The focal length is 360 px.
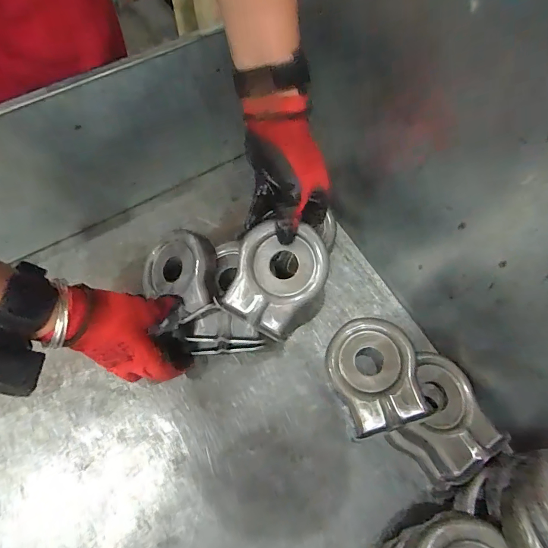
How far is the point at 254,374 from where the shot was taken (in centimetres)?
42.9

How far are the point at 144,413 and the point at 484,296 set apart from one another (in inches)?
14.69

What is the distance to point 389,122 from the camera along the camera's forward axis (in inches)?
12.67

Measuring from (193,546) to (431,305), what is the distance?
0.349 metres

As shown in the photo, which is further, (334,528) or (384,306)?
(384,306)

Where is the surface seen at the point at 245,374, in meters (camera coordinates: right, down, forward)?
(-0.034, 0.120, 0.429)

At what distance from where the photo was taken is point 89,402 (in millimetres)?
412

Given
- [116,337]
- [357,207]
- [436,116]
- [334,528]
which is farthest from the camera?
[357,207]

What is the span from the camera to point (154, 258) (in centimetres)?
44.3

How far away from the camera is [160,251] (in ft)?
1.453

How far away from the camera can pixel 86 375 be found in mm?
421

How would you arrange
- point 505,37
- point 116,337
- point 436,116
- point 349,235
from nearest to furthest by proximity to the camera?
point 505,37 → point 436,116 → point 116,337 → point 349,235

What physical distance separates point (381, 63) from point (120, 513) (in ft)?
1.607

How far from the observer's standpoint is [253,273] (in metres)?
0.387

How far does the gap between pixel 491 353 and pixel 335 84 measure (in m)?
0.306

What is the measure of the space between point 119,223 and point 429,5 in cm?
42.1

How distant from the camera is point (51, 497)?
37.4 centimetres

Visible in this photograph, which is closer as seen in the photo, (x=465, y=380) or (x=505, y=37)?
(x=505, y=37)

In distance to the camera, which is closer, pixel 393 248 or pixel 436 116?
pixel 436 116

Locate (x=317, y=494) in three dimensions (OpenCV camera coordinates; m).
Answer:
(0.046, 0.232, 0.380)

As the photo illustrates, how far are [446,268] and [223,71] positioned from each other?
31.0 centimetres

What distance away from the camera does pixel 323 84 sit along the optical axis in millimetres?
370

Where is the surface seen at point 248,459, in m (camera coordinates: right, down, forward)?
(-0.028, 0.200, 0.391)
